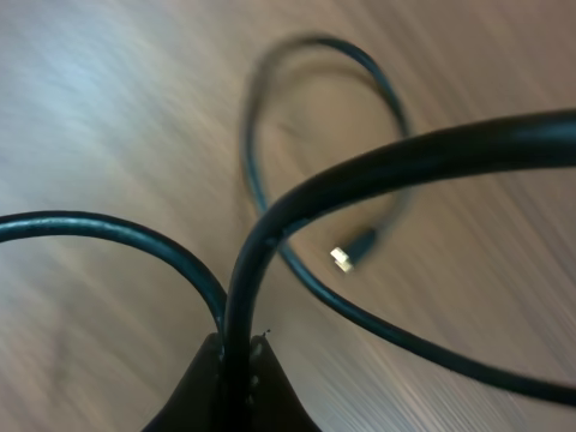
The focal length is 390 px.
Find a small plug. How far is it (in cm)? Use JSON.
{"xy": [349, 253], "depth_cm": 21.7}
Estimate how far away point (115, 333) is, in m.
0.191
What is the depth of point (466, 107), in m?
0.231
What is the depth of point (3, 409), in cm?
18.1
